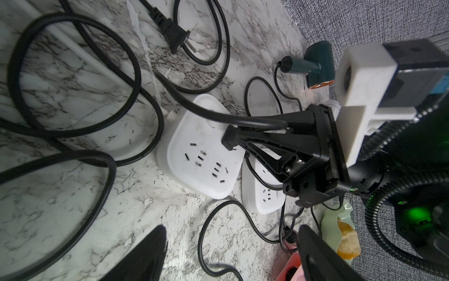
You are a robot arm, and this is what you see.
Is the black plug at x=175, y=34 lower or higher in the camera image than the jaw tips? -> The black plug at x=175, y=34 is higher in the camera image.
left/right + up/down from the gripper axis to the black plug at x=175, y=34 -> The in-plane displacement from the gripper axis to the black plug at x=175, y=34 amounts to 5.8 centimeters left and 10.9 centimeters up.
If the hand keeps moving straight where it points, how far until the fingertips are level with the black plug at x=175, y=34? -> 13.7 centimeters forward.
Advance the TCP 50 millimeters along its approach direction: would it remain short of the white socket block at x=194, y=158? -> yes
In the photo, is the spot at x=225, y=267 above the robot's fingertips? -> No.
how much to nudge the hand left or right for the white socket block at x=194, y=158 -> From here, 3.5 centimeters left.
